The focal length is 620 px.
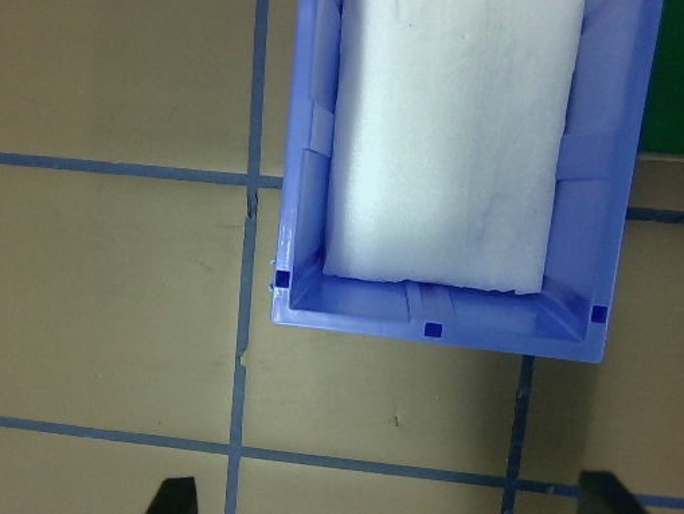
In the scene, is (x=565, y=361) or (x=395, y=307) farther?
(x=565, y=361)

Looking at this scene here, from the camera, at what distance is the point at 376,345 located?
0.514m

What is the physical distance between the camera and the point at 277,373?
523 mm

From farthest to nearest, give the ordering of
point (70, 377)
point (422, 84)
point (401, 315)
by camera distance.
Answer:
point (70, 377), point (422, 84), point (401, 315)

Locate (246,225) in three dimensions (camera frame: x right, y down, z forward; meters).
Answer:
(-0.078, -0.026, 0.510)

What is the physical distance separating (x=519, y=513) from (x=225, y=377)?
273mm

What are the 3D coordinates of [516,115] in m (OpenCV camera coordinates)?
(0.125, -0.102, 0.451)

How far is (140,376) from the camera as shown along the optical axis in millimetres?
532

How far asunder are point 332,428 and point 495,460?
0.138 m

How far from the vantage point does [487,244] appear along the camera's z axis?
464mm

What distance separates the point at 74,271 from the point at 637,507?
493 millimetres

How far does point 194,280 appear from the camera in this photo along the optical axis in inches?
20.43

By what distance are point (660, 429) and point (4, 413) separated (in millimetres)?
559

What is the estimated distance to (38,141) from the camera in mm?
514

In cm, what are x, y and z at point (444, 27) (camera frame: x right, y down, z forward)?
(7.3, -16.3, 44.8)

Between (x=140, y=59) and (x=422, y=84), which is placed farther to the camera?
(x=140, y=59)

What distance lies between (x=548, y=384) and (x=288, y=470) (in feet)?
0.756

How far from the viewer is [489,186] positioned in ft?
1.504

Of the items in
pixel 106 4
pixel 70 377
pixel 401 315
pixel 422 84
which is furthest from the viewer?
pixel 70 377

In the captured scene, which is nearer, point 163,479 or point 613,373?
point 613,373

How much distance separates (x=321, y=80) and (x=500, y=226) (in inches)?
6.67

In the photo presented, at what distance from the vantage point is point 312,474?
532 millimetres

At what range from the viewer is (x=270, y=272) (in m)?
0.513
